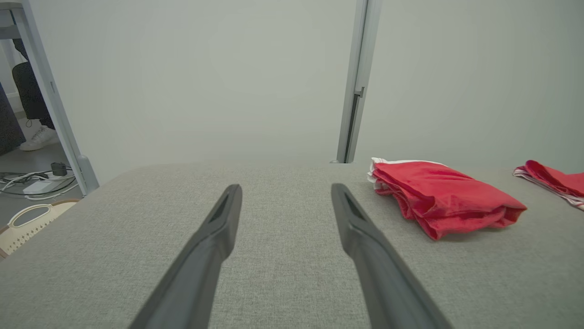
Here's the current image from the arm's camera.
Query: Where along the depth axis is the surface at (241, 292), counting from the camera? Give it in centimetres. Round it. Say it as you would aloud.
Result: Twenty-two centimetres
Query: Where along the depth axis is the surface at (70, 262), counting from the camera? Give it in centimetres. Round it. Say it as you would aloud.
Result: Twenty-five centimetres
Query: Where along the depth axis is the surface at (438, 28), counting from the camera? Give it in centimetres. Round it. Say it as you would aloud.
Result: Sixty-four centimetres
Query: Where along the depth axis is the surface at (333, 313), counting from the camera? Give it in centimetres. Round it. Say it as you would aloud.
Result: Twenty centimetres
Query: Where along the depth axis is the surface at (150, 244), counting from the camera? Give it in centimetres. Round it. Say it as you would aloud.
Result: Twenty-seven centimetres
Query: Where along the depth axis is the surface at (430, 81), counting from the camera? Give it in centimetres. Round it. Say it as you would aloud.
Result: Seventy-one centimetres
